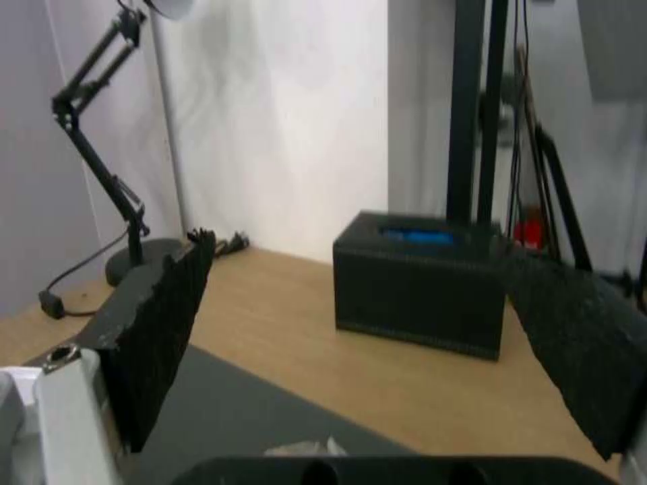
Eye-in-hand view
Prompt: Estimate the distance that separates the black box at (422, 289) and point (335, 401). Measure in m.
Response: I'd say 0.137 meters.

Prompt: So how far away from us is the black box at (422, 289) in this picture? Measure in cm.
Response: The black box at (422, 289) sits about 37.8 centimeters away.

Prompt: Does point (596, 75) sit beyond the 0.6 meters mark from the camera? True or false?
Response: true

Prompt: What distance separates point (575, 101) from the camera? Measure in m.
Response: Depth: 2.013 meters.

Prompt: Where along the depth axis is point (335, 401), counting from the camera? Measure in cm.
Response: 33.7 centimeters.

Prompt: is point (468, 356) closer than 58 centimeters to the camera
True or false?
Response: true

